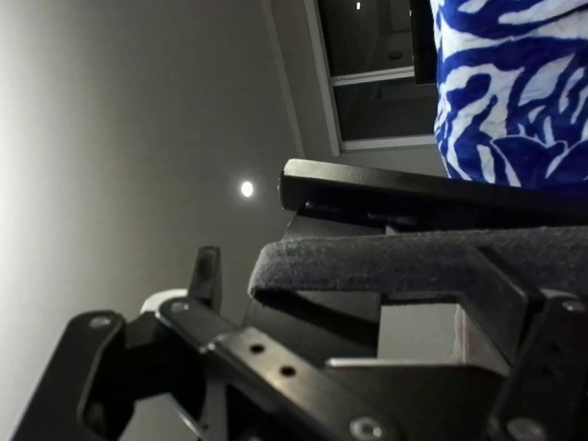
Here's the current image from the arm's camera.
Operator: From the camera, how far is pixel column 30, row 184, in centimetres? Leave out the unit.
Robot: 190.2
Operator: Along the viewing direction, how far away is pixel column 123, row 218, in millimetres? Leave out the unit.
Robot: 2453
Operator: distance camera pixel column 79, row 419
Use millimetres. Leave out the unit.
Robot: 76
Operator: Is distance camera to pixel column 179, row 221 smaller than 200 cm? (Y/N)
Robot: N
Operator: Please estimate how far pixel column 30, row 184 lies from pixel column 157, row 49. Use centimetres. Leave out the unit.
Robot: 128.9
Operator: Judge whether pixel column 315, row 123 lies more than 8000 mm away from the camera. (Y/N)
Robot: N
